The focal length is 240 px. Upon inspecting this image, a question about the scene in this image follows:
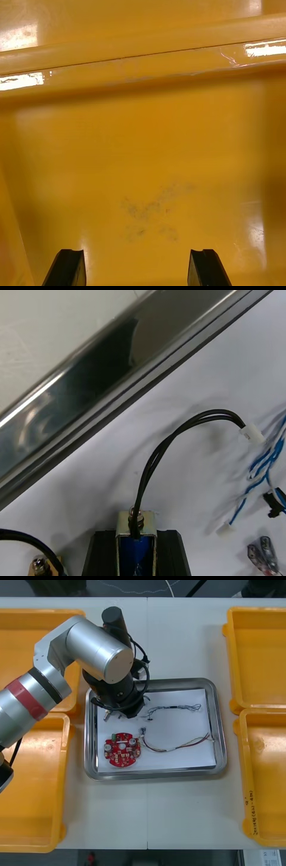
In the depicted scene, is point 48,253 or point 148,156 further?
point 48,253

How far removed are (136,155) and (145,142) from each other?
1.6 cm

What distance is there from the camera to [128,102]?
0.748 ft

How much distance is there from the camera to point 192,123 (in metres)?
0.233

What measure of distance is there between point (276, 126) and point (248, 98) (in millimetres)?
41

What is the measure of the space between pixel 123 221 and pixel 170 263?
0.244 feet

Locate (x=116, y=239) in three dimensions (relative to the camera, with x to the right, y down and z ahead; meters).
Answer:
(-0.030, 0.108, 0.263)

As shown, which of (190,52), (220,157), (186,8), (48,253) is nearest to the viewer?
(190,52)

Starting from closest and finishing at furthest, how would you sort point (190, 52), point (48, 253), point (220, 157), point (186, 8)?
point (190, 52) < point (186, 8) < point (220, 157) < point (48, 253)

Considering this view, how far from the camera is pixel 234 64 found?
0.160 metres

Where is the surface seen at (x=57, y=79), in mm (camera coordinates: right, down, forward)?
(-60, -44, 162)

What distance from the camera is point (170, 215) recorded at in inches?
10.08

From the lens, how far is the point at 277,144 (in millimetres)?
238

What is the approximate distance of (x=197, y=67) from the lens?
6.30 inches

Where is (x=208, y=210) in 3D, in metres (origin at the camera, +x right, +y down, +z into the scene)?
(0.071, 0.073, 0.255)

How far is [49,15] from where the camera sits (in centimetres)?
21.0

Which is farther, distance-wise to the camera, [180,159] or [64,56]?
[180,159]

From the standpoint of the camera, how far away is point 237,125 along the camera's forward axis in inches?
9.21

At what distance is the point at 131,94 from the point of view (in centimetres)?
22.6

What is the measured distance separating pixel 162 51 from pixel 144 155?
0.368 feet

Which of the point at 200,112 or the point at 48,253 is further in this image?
the point at 48,253

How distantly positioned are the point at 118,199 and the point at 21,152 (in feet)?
0.370

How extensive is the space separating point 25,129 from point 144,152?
124 mm
